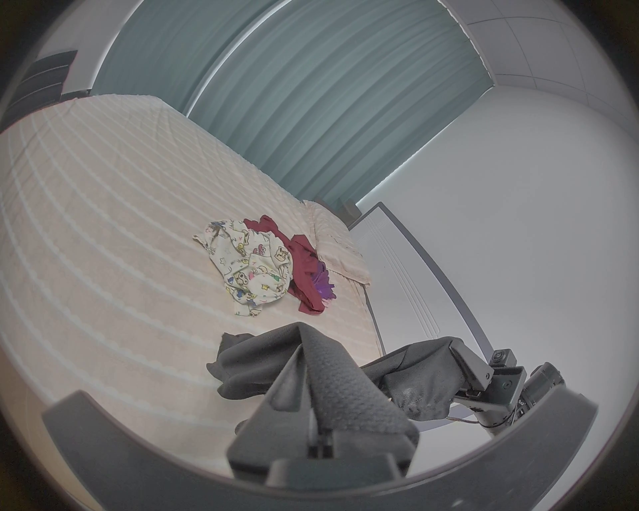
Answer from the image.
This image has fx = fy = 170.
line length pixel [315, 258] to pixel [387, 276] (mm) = 531
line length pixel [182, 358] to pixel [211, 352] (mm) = 62
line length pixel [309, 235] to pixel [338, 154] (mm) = 950
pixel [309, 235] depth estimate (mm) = 986
